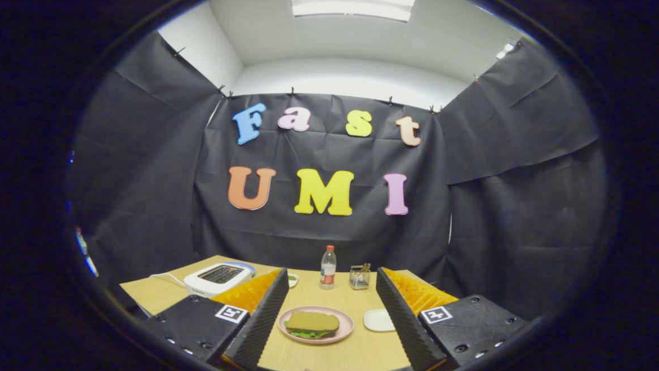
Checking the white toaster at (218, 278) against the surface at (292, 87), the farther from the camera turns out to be the surface at (292, 87).
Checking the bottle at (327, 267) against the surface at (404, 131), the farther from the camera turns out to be the surface at (404, 131).
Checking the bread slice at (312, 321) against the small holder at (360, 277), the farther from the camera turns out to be the small holder.
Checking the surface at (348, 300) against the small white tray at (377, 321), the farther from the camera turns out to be the surface at (348, 300).
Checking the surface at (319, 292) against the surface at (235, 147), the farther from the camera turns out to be the surface at (235, 147).
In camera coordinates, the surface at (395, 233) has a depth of 1083 millimetres.
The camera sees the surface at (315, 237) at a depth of 1048 millimetres.
